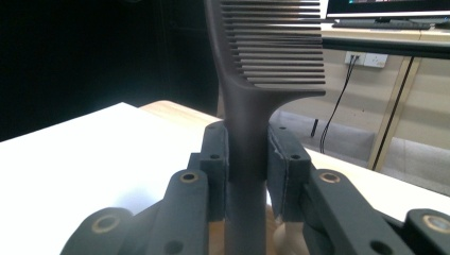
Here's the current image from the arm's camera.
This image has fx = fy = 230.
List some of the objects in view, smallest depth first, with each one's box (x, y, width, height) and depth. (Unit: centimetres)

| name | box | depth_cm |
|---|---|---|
| white power outlet | [364, 53, 23, 15] | 107.8 |
| white power outlet | [345, 51, 21, 15] | 110.8 |
| black power cord | [319, 55, 40, 99] | 112.1 |
| black keyboard | [332, 19, 99, 11] | 121.5 |

